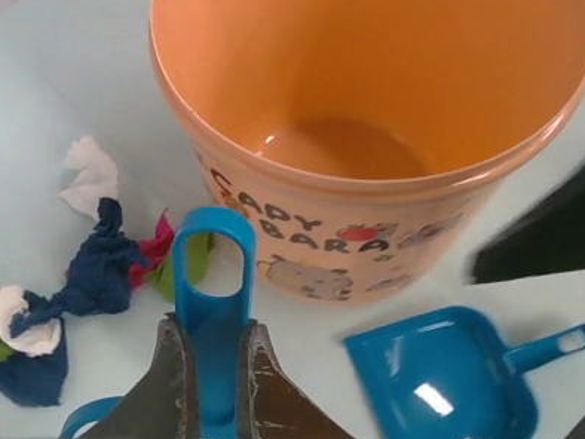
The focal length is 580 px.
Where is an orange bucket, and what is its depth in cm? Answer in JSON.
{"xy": [365, 58], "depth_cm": 48.8}
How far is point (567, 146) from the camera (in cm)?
53.1
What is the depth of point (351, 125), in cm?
55.1
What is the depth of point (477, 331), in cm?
47.0
